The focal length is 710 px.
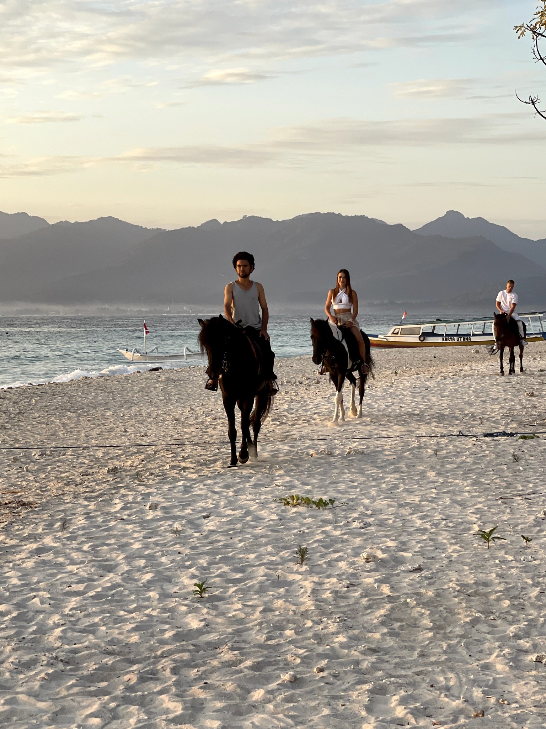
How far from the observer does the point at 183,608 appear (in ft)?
17.6

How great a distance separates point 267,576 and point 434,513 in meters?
2.51

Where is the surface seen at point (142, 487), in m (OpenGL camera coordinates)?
(-1.71, -1.61, -9.29)

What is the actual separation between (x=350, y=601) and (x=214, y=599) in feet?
3.47

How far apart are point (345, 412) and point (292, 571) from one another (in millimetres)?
8923

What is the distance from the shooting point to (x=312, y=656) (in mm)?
4637

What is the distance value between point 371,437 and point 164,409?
8034 millimetres

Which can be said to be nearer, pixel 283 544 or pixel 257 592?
pixel 257 592

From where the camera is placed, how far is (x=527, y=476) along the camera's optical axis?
9273mm

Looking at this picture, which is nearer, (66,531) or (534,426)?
(66,531)

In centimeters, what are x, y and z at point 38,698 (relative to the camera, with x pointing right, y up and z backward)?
(-136, -193, -410)

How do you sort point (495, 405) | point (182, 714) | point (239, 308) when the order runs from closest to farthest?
point (182, 714), point (239, 308), point (495, 405)

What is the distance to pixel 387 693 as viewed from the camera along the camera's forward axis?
4.19m

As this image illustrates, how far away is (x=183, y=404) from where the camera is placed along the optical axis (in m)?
19.8

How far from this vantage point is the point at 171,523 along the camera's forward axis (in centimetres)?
757

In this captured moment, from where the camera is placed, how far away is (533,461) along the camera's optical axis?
33.0 ft

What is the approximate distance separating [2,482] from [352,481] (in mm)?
4978

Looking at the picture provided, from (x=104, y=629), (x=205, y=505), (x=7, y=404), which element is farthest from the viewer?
(x=7, y=404)

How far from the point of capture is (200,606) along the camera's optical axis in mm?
5414

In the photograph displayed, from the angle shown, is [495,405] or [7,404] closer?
[495,405]

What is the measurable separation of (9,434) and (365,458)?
26.9 ft

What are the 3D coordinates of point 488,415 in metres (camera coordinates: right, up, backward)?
(4.30, -1.02, -14.13)

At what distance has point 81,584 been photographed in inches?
231
